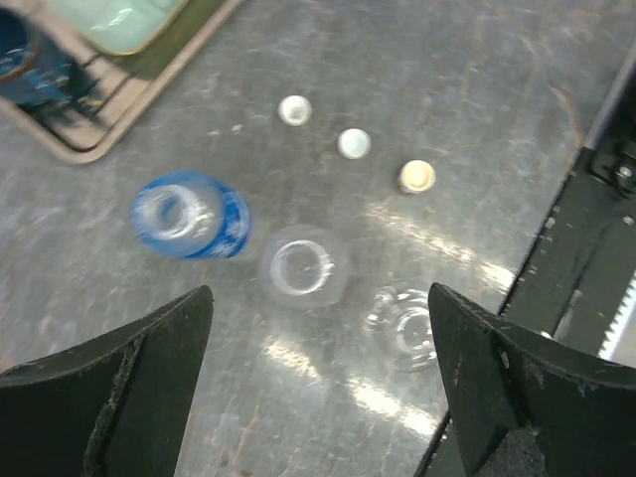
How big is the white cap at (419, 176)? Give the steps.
Actual span ≈ 3.7 cm
Opposite edges: (399, 176), (434, 176)
Apparent span = 434 − 399 = 35 px
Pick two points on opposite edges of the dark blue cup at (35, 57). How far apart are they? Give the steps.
Actual span ≈ 7.5 cm
Opposite edges: (35, 25), (35, 104)
Apparent span = 104 − 25 = 79 px
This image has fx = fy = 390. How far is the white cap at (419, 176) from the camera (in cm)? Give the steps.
Depth = focal length × actual span ÷ apparent span = 390 × 3.7 ÷ 35 = 41.2 cm
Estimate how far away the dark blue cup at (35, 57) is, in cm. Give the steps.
Depth = focal length × actual span ÷ apparent span = 390 × 7.5 ÷ 79 = 37.0 cm
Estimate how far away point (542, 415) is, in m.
0.074
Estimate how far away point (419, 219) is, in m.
0.431
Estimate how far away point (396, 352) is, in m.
0.422
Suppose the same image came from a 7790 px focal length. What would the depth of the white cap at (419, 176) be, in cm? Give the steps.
Depth = focal length × actual span ÷ apparent span = 7790 × 3.7 ÷ 35 = 823.5 cm
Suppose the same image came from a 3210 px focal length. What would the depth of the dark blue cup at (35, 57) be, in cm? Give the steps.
Depth = focal length × actual span ÷ apparent span = 3210 × 7.5 ÷ 79 = 304.7 cm
